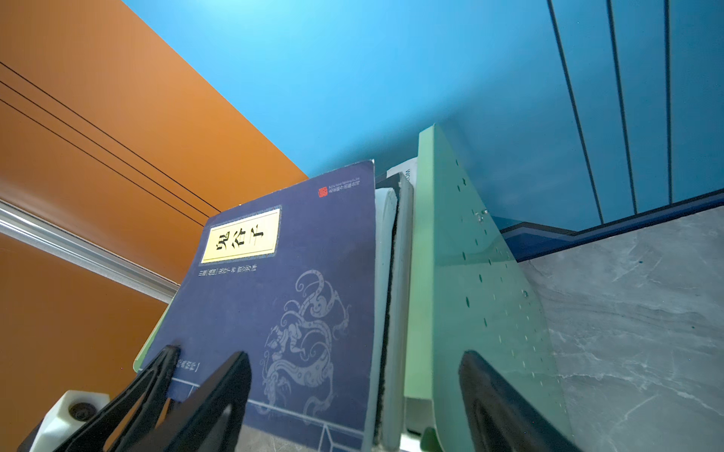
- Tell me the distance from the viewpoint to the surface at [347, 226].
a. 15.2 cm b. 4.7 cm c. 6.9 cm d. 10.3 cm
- a
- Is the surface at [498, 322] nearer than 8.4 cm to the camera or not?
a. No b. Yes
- a
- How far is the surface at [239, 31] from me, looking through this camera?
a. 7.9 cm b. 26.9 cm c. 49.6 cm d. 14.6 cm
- b
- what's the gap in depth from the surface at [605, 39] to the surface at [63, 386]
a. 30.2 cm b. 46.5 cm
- a
